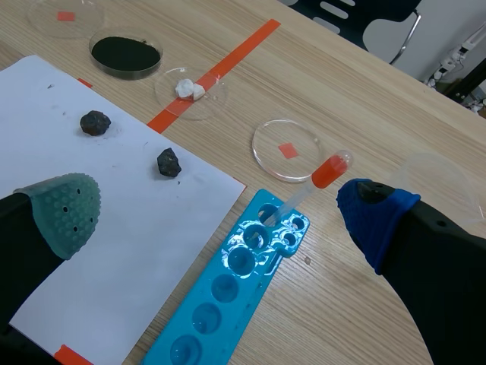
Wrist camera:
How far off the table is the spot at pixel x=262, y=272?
around 68 mm

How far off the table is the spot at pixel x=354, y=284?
around 0 mm

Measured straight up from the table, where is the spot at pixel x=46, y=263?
around 174 mm

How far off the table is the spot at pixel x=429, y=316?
around 205 mm

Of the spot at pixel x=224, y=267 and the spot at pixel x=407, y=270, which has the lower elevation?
the spot at pixel x=224, y=267

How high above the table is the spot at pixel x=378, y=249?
around 194 mm

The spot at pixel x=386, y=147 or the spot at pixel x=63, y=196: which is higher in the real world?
the spot at pixel x=63, y=196

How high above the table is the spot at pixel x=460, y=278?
around 219 mm

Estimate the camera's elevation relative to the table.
around 274 mm

